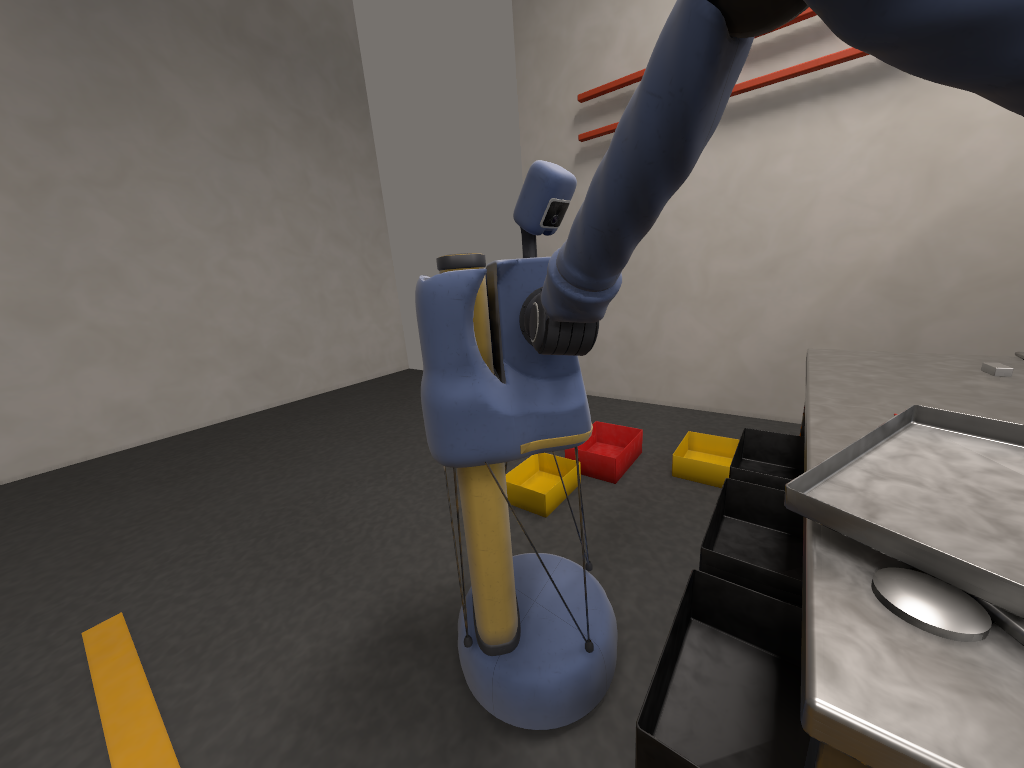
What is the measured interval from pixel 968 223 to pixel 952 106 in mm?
665

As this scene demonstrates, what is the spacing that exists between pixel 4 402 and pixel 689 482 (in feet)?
16.914

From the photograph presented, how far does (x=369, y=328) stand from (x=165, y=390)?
2.346m

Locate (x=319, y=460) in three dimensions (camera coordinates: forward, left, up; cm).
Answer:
(297.5, 153.4, -61.0)

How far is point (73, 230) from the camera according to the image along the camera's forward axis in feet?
10.267

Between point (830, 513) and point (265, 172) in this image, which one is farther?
point (265, 172)

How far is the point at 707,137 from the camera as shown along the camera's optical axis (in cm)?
42.7

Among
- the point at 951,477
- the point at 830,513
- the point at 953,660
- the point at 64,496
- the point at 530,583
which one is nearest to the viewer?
the point at 953,660

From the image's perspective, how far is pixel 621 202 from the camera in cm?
48.9

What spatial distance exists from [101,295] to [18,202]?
0.771m

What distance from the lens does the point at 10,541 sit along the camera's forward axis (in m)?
2.220

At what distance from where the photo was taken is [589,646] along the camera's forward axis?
1111 mm

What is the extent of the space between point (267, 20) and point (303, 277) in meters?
2.678

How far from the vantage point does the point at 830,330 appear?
2706mm

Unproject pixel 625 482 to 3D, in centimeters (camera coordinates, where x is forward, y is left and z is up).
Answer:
(234.0, -71.1, -61.7)

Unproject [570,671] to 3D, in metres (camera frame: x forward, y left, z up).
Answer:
(1.076, -0.169, -0.828)

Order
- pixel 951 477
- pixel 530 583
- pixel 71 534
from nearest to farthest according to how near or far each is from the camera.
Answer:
pixel 951 477 → pixel 530 583 → pixel 71 534

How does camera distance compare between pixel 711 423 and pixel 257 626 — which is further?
pixel 711 423

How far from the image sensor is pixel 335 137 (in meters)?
4.729

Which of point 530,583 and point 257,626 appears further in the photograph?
point 257,626

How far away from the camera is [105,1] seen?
3134 mm

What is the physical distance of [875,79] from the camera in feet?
7.459

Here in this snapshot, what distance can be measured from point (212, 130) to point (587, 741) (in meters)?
5.535
